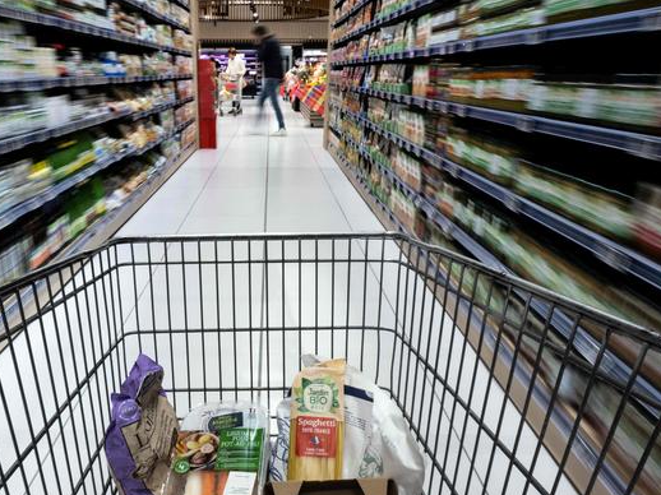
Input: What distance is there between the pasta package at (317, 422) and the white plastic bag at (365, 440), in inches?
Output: 3.5in
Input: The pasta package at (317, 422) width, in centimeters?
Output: 8.9cm
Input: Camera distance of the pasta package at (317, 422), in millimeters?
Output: 1099mm
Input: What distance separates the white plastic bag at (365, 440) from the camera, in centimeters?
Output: 111.5cm
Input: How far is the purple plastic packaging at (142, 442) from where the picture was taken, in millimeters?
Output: 1065mm
